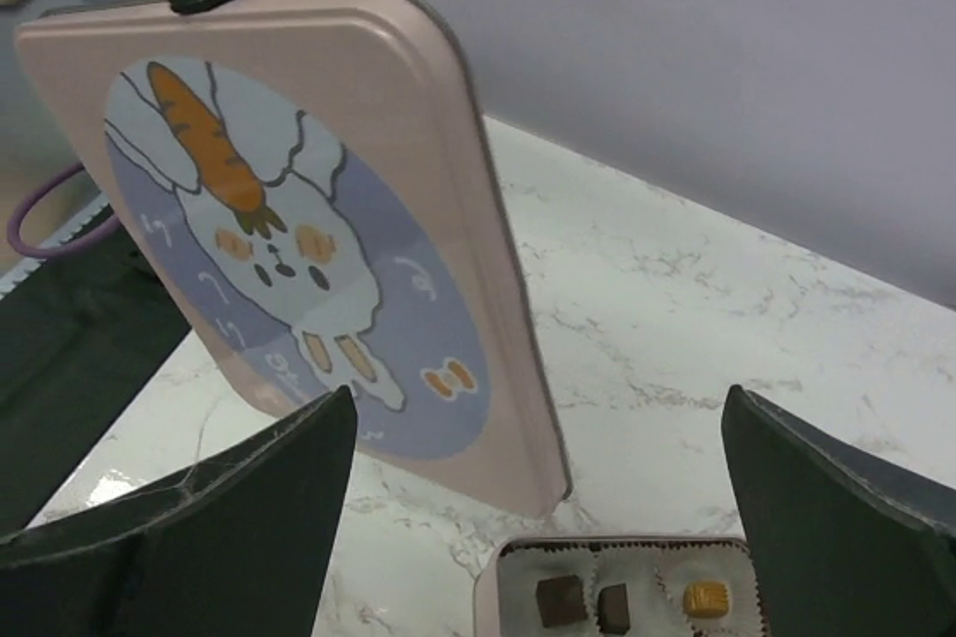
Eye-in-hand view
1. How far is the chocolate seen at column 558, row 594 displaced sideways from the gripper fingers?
Right 1.0 cm
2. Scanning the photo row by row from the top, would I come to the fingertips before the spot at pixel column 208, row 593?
Yes
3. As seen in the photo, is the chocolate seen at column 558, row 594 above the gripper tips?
No
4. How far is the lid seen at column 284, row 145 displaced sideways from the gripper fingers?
Left 6.6 cm
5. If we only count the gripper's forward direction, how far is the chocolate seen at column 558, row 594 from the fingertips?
5.9 cm
